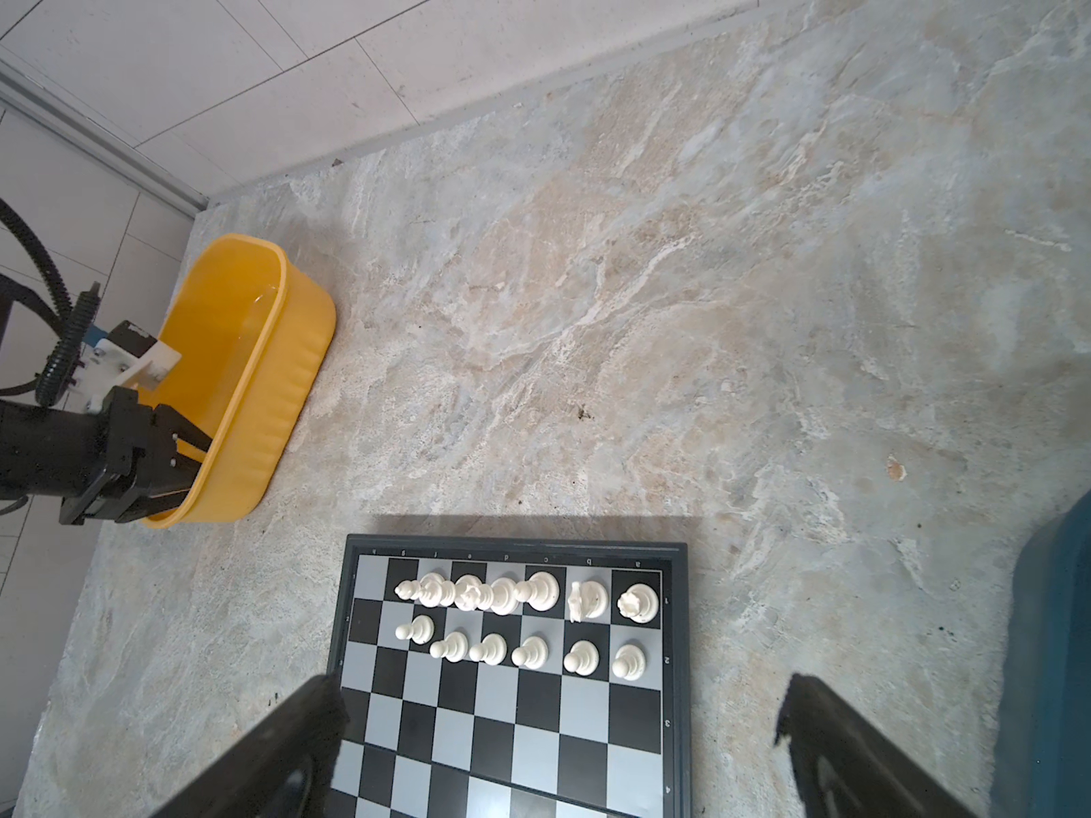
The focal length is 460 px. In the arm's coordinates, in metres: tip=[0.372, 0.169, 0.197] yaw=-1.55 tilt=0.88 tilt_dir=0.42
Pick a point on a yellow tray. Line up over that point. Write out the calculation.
Yellow tray: pixel (248, 369)
Going straight down, the gripper lands at: (691, 644)
Offset right in the image ≈ -0.327 m
Offset up in the image ≈ 0.190 m
Image right, in the arm's axes = (cos(yaw), sin(yaw)) = (cos(-1.55), sin(-1.55)) = (0.021, -1.000)
Image up, in the arm's axes = (-sin(yaw), cos(yaw)) = (1.000, 0.021)
Move = offset right × image right + offset up × image up = -0.327 × (0.021, -1.000) + 0.190 × (1.000, 0.021) = (0.183, 0.331) m
New position = tip + move = (0.372, 0.169) + (0.183, 0.331) = (0.555, 0.500) m
Distance to move = √(0.183² + 0.331²) = 0.378 m
Lined up before the move (within 0.02 m)? 0.378 ≥ 0.02, so no
